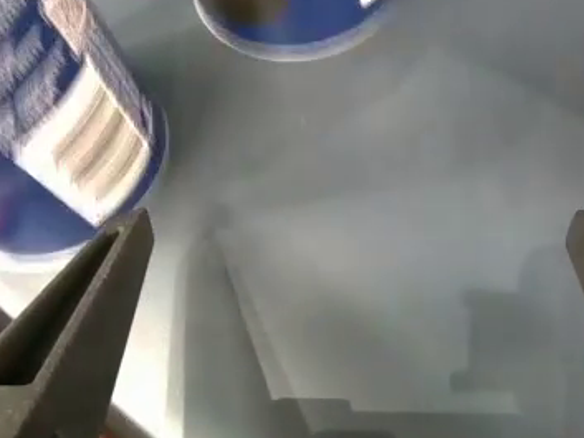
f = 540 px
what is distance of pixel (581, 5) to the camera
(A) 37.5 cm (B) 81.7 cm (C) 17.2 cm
C
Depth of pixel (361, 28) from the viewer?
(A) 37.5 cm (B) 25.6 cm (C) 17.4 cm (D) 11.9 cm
C
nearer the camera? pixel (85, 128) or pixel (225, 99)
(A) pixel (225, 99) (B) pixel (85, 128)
B
